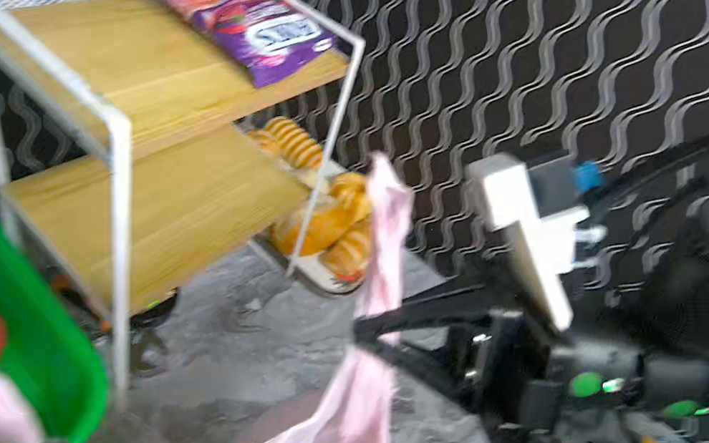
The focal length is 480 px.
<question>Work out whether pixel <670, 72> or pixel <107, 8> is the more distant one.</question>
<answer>pixel <670, 72></answer>
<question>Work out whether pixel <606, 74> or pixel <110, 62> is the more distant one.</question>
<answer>pixel <606, 74></answer>
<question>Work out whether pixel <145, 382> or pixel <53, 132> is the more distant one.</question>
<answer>pixel <53, 132></answer>
